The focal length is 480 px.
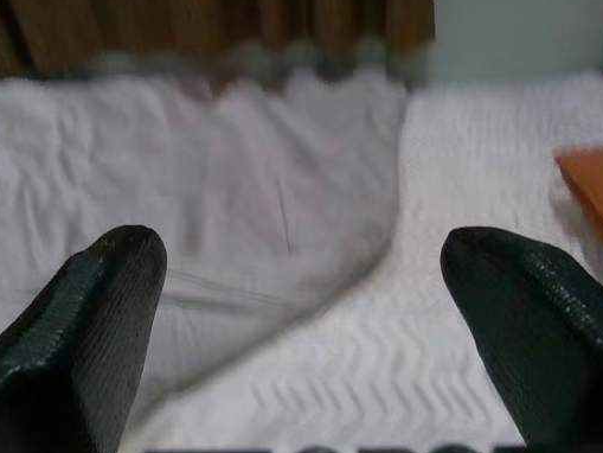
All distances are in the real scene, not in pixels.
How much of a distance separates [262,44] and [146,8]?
290 millimetres

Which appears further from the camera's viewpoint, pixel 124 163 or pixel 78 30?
pixel 78 30

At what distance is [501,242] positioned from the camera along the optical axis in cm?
8.9

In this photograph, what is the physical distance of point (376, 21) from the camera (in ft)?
3.29

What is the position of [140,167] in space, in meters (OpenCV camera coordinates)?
(-0.283, -0.102, 0.820)

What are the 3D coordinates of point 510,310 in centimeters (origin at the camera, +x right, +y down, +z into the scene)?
(3.4, 1.4, 8.1)

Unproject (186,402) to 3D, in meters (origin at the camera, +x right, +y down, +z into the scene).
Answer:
(-0.106, 0.162, 0.440)

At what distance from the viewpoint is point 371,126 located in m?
0.86

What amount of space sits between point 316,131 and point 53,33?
0.69m

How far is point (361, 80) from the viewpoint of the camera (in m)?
1.03

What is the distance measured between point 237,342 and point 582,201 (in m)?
0.42

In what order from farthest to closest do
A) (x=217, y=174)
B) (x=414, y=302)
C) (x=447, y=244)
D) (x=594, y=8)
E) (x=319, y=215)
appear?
(x=594, y=8) > (x=217, y=174) > (x=319, y=215) > (x=414, y=302) > (x=447, y=244)

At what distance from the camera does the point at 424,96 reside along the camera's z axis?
1019 mm

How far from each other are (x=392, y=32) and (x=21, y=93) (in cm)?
88.3

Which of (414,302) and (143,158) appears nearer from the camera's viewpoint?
(414,302)

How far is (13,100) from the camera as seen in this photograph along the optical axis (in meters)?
1.08

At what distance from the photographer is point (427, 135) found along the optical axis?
87.4 cm

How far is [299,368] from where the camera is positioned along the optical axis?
18.31 inches

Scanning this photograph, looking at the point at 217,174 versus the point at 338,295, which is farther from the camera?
the point at 217,174

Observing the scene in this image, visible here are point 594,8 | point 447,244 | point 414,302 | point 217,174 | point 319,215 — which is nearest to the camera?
point 447,244

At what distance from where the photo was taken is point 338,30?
0.96 meters

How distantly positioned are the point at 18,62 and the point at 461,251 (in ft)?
4.32

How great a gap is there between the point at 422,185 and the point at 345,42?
41.2 cm
